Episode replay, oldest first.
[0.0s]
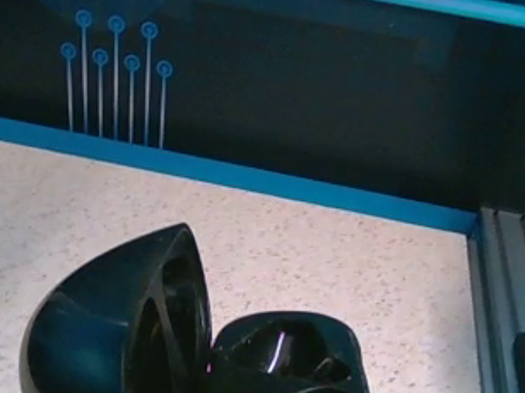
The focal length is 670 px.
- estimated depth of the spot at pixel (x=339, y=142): 0.722 meters.
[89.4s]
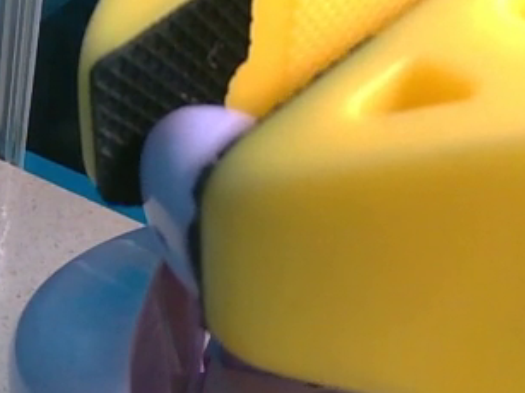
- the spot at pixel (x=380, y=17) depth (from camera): 0.065 meters.
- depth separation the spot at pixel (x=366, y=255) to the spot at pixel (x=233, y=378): 0.033 meters.
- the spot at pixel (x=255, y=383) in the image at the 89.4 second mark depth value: 0.071 meters.
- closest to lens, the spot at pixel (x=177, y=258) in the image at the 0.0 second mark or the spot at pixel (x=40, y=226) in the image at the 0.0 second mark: The spot at pixel (x=177, y=258) in the image at the 0.0 second mark.
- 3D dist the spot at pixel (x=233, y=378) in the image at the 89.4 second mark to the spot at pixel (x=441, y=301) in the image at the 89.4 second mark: 0.037 meters.
